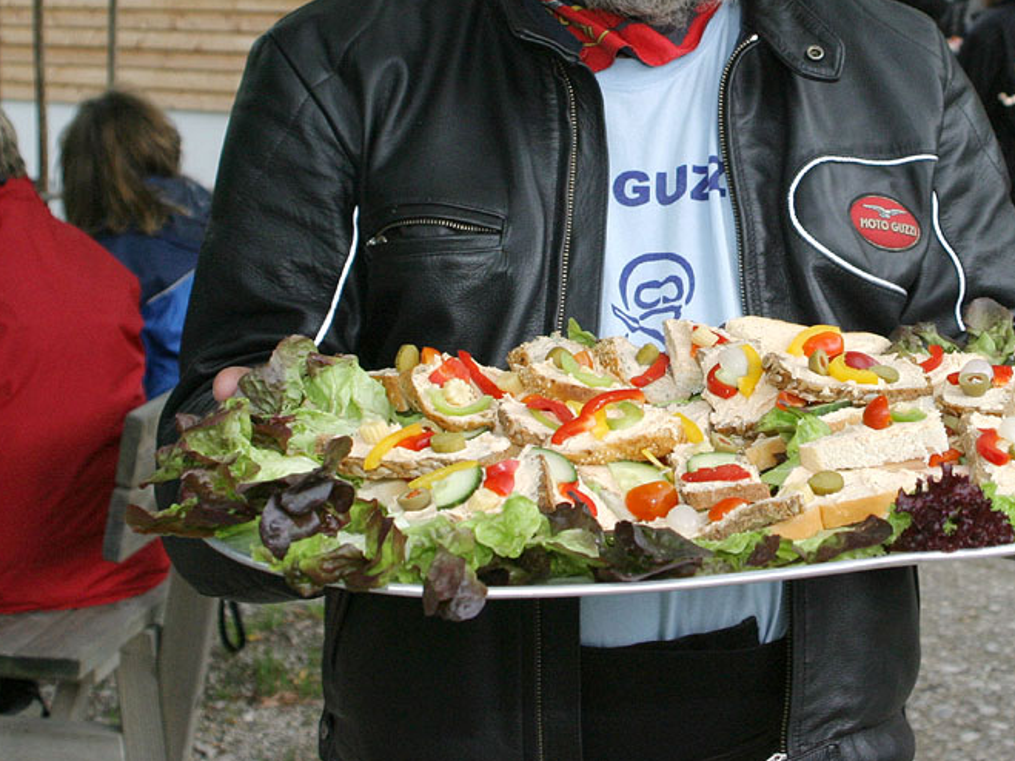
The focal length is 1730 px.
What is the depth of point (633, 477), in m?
1.938
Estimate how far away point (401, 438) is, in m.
1.928
